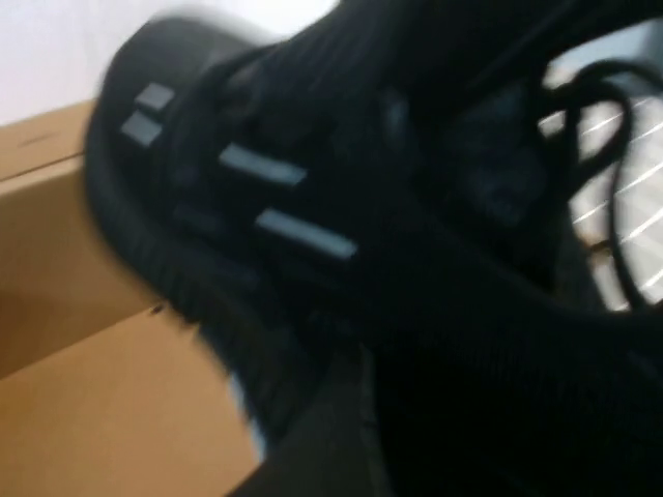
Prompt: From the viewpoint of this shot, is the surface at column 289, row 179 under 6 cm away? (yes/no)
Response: no

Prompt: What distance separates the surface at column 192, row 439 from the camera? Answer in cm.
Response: 36.5 cm

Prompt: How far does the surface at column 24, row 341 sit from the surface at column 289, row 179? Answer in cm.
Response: 29.5 cm

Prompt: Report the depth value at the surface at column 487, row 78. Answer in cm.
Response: 13.6 cm

